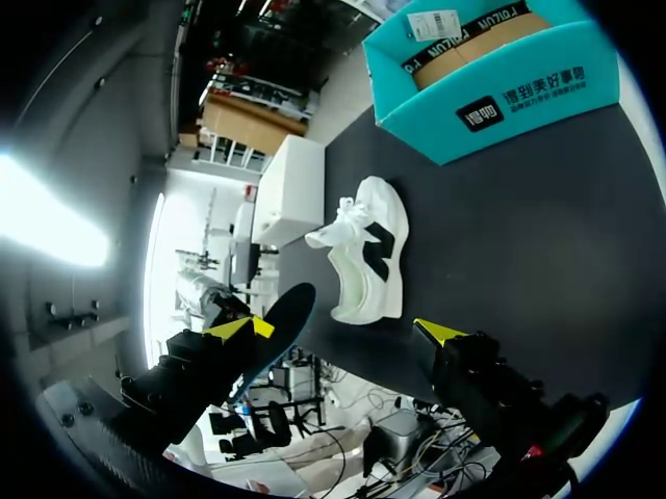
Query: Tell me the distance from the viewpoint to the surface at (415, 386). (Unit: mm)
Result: Around 314 mm.
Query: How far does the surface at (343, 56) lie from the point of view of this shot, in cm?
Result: Around 255.3 cm.
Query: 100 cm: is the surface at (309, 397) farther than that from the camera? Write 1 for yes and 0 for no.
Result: 1
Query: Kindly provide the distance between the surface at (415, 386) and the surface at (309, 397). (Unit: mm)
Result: Around 1979 mm.
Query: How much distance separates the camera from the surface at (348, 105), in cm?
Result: Around 221.1 cm.
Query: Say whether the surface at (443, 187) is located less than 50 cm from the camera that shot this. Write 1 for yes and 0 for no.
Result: 1
